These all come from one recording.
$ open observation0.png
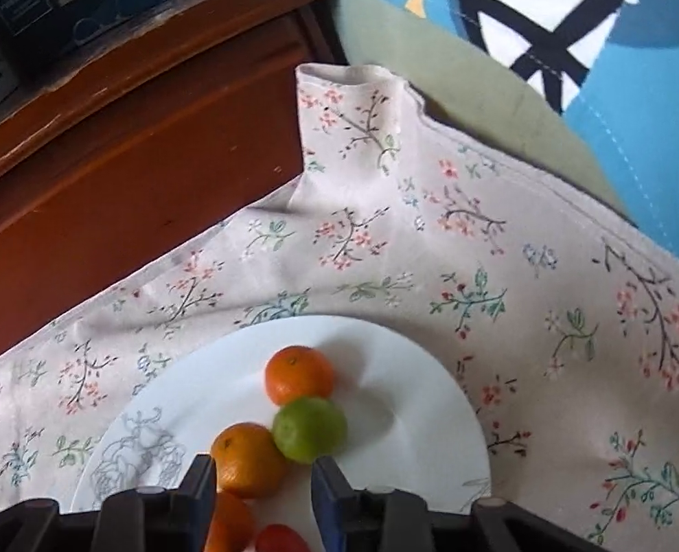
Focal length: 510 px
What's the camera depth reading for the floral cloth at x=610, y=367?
Its depth is about 0.180 m.
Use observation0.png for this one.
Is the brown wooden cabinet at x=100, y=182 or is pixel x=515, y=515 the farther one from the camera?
It's the brown wooden cabinet at x=100, y=182.
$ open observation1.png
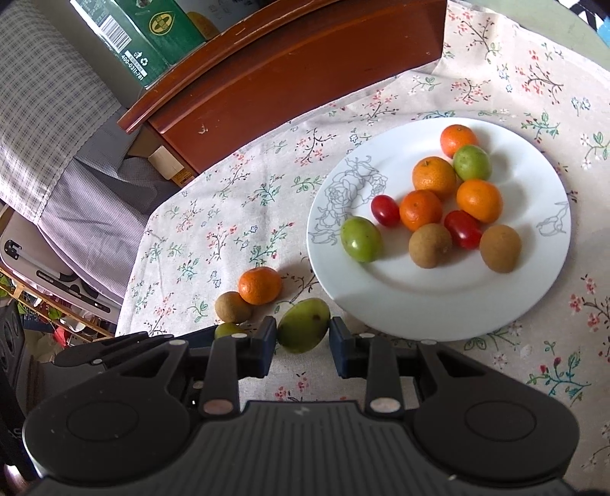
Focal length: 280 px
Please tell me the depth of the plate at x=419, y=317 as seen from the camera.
I'd say 0.152 m.
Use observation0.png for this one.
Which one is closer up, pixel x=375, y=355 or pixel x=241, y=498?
The closer one is pixel x=241, y=498.
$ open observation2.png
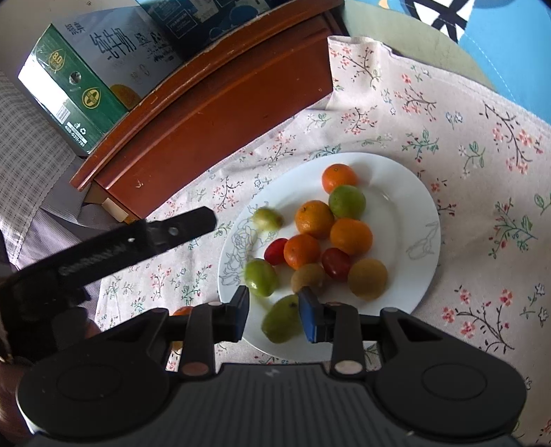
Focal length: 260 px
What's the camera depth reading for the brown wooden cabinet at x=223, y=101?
I'd say 0.323 m.
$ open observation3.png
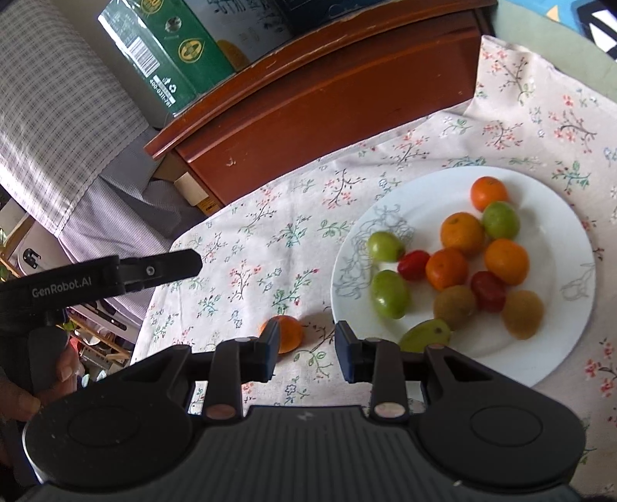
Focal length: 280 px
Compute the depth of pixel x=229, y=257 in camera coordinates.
Depth: 0.362 m.
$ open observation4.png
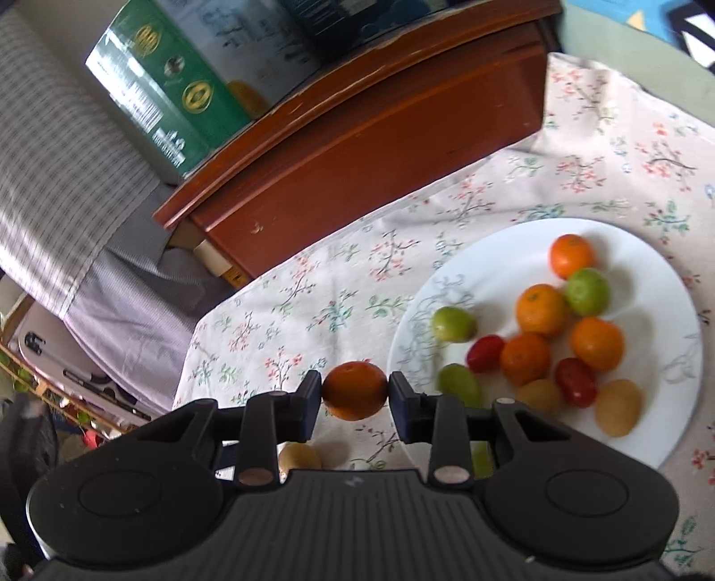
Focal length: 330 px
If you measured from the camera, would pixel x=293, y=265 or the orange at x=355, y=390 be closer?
the orange at x=355, y=390
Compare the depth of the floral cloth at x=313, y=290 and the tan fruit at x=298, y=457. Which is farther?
The floral cloth.
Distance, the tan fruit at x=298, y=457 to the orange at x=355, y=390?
Straight line: 0.108 m.
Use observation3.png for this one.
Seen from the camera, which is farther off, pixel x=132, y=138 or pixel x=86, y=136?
It's pixel x=132, y=138.
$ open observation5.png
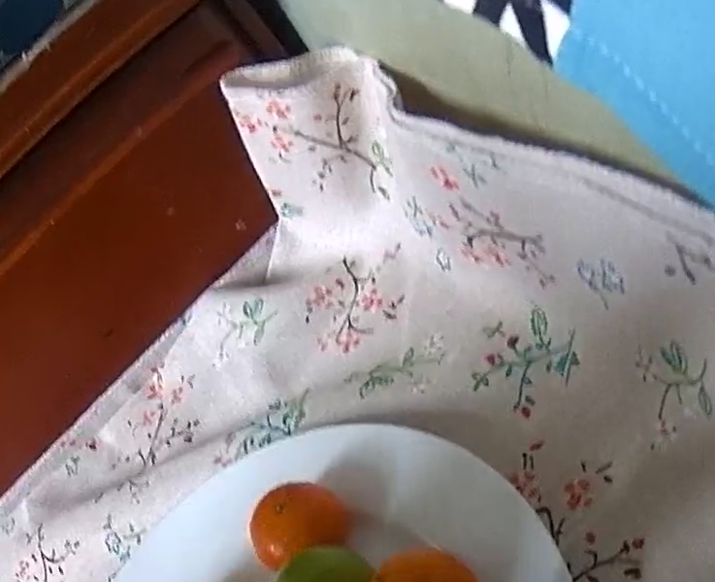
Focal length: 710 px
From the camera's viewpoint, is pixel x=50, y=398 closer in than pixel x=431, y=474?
Nope.
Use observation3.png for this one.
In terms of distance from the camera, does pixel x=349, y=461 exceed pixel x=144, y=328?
Nope.
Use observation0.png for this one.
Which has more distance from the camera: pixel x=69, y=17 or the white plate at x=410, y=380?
It's pixel x=69, y=17.
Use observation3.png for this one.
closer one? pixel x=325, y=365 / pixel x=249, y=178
Pixel x=325, y=365 is the nearer one.
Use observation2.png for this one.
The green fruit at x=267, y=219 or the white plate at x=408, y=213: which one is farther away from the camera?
The farther one is the green fruit.
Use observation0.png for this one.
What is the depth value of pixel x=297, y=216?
Pixel x=297, y=216 sits about 0.348 m away.
